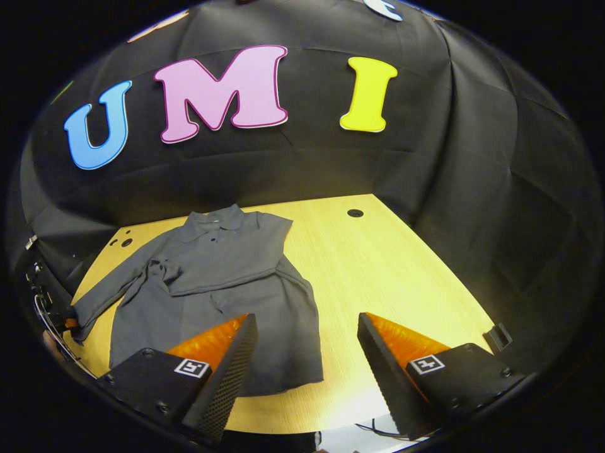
the surface at (329, 344) distance from lens ... 28.0 cm
depth of the yellow wooden bench at (401, 277) ... 40.0 cm
camera depth of the surface at (317, 83) ... 39.5 cm
front-most of the surface at (261, 224), the surface at (249, 319) ... The surface at (249, 319)
distance from camera to the surface at (218, 183) ... 59.0 cm
depth reading for the surface at (414, 124) ... 52.5 cm
the surface at (397, 224) depth estimate ... 58.9 cm
